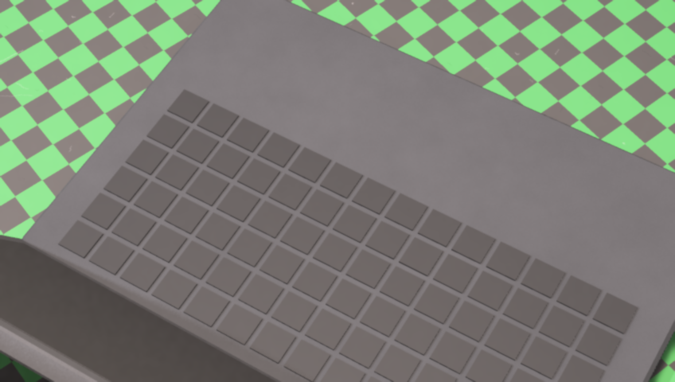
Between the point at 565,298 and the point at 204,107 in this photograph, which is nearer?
the point at 565,298

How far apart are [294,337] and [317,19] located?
19.7 centimetres

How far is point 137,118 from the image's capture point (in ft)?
2.289

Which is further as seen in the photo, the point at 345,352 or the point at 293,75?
the point at 293,75

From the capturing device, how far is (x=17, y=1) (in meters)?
0.760

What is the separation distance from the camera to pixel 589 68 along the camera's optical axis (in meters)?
0.722

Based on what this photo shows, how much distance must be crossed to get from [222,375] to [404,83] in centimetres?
21.9

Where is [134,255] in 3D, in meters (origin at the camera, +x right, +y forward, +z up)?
(-0.100, 0.652, -0.032)

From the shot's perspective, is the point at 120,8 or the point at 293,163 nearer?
the point at 293,163

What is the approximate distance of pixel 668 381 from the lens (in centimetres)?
62.0

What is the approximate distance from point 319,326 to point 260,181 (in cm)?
8.9

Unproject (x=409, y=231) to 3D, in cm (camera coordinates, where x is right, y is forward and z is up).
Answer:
(3.6, 65.5, -2.0)

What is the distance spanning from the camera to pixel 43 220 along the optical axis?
0.665 meters

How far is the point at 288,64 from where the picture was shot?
0.714 metres

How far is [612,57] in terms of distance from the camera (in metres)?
0.726

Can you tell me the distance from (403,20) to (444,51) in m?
0.032

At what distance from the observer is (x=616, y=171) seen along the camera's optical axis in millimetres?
671
